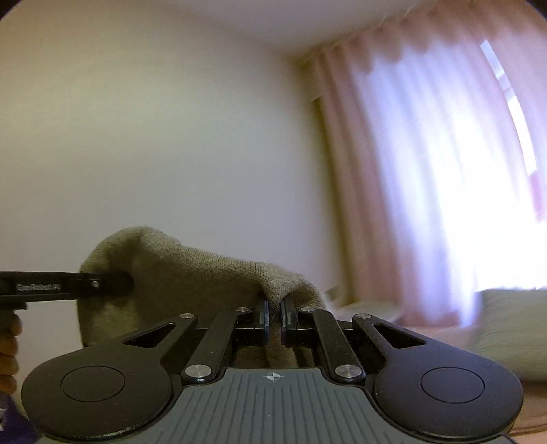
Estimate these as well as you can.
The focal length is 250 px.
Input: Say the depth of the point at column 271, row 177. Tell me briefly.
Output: In camera coordinates, the point at column 271, row 177 has a depth of 57.1in.
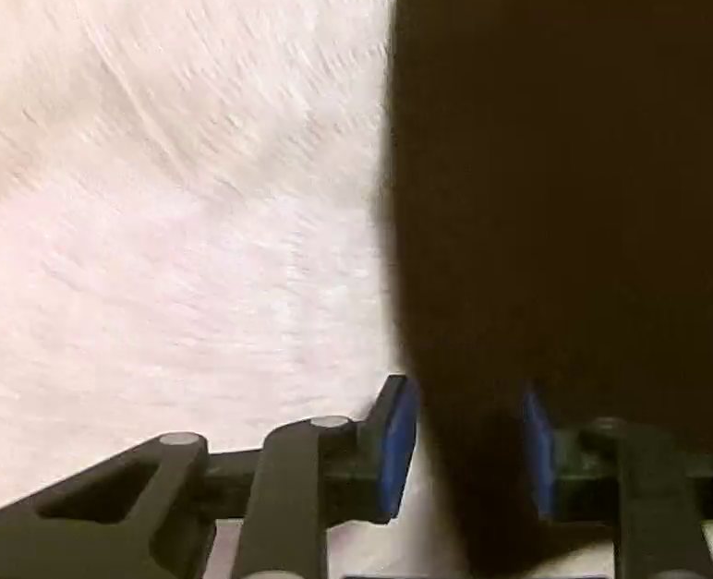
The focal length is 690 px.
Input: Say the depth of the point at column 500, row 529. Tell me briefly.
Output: In camera coordinates, the point at column 500, row 529 has a depth of 8.0in.
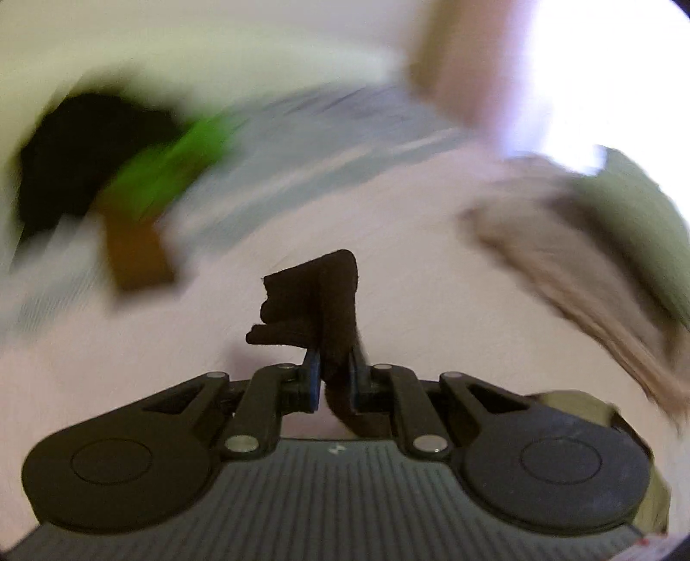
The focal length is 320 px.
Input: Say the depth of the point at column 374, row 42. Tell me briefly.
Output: In camera coordinates, the point at column 374, row 42 has a depth of 39.6in.
